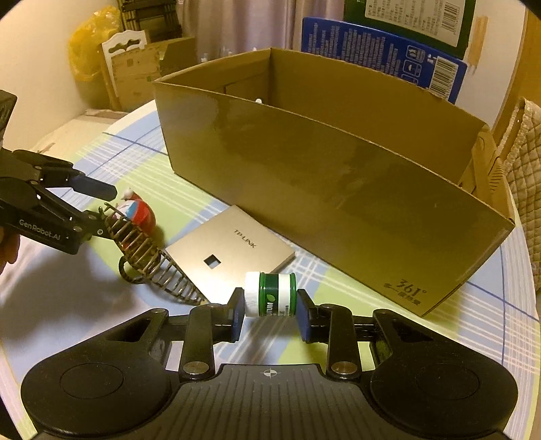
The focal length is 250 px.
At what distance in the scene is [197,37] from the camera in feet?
4.443

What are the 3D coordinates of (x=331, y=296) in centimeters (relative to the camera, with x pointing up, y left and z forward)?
(-5.3, -5.3, 20.9)

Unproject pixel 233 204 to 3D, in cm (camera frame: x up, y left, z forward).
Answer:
(3.2, 3.9, 26.7)

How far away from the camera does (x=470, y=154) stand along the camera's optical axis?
9.37 inches

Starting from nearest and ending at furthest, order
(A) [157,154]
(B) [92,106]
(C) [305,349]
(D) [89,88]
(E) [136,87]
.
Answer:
(C) [305,349], (A) [157,154], (E) [136,87], (D) [89,88], (B) [92,106]

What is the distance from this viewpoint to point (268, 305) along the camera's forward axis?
13.8cm

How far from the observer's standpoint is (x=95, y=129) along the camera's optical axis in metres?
1.019

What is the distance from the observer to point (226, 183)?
9.74 inches

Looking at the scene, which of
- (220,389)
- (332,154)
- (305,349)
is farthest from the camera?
(305,349)

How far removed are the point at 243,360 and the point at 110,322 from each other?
0.121m

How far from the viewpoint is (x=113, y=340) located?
6.5cm

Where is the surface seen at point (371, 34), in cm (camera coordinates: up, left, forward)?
(31.2, -15.9, 28.0)

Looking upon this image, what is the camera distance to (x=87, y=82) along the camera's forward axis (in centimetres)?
107.9

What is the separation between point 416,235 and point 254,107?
139 mm

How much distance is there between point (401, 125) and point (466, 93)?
2.395 ft

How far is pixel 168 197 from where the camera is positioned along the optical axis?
11.18 inches

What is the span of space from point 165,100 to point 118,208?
0.387 ft

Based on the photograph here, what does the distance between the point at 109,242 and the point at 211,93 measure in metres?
0.186

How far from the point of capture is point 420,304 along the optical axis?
0.182 meters

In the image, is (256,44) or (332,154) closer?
(332,154)

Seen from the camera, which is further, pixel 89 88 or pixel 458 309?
pixel 89 88

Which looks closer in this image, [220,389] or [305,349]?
[220,389]

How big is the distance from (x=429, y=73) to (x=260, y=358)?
43.5 centimetres
